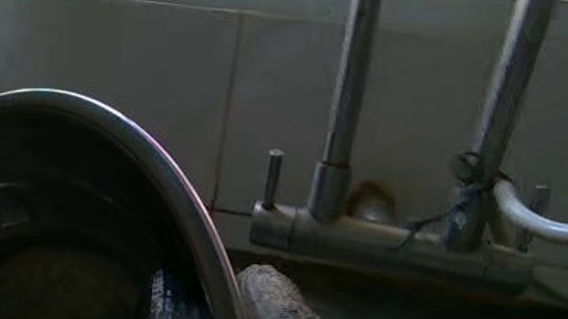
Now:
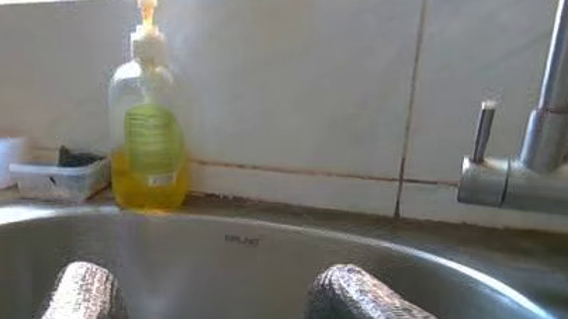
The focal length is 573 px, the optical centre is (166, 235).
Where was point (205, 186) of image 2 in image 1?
hidden
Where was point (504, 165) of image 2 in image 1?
[291, 211]
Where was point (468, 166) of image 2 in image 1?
[259, 210]
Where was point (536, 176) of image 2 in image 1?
[318, 225]
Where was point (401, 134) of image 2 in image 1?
[214, 162]
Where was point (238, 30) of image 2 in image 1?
[55, 36]
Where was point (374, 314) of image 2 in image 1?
on the gripper
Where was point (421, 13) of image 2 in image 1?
[235, 43]
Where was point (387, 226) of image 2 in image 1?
hidden
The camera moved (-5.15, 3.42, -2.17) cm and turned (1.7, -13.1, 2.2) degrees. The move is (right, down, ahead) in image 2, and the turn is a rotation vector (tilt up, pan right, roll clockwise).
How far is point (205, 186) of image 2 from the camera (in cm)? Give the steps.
In image 1: hidden, so can't triangulate
Depth by eye ~ 56.1 cm
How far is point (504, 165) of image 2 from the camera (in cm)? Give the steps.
In image 1: (291, 211)
Lens distortion: small
With the camera's turn undone = (291, 211) rotated by (-1.7, 13.1, -2.2) degrees = (437, 219)
Disparity in x = 437 - 504 = -67 px
Pixels from centre = 437 - 166 = 271 px
Depth = (focal length * move right - pixels from centre * move ahead) / disparity = (573 * (-5.15) - 271 * (-2.17)) / (-67) = (-2950.95 - (-588.07)) / (-67) = -2362.88 / (-67) = 35.3 cm
